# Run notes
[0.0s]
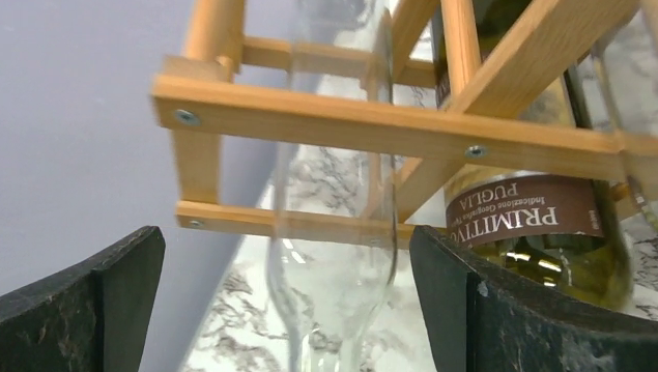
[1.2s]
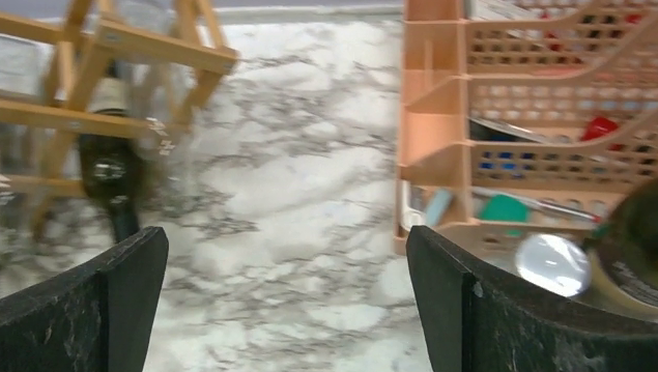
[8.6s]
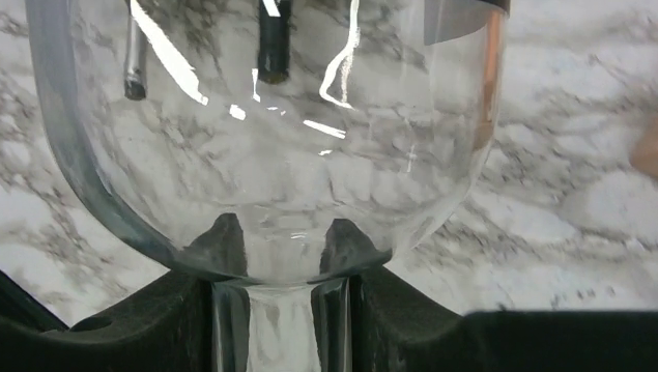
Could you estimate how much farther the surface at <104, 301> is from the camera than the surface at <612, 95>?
7.8cm.
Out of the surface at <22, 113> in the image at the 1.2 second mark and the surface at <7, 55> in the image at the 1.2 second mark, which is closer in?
The surface at <22, 113> in the image at the 1.2 second mark.
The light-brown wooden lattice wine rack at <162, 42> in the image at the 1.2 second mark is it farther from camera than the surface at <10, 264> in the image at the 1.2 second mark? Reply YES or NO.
NO.
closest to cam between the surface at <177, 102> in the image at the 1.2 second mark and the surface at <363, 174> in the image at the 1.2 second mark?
The surface at <177, 102> in the image at the 1.2 second mark.
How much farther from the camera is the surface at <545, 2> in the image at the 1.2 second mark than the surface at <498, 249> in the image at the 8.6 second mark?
20.7cm.
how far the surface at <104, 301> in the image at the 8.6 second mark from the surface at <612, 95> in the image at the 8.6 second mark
45.6cm.
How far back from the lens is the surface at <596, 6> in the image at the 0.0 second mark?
11.6cm.
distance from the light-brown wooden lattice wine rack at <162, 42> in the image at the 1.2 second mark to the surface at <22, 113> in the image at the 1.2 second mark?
13.6cm.
